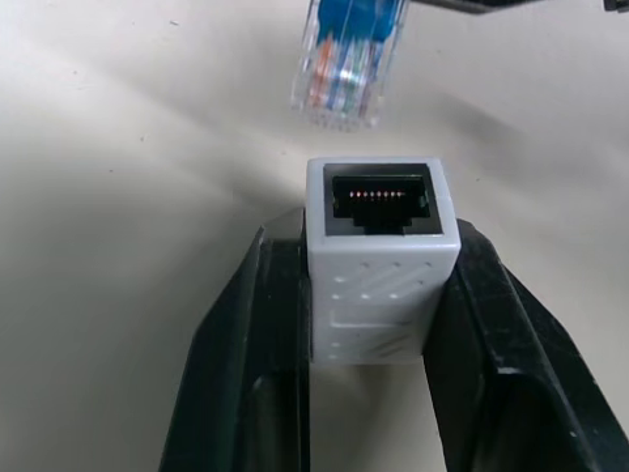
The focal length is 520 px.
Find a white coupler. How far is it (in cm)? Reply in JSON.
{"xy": [375, 269], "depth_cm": 7.3}
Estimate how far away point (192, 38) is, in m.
0.13
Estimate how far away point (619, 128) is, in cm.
13.1
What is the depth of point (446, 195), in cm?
7.7
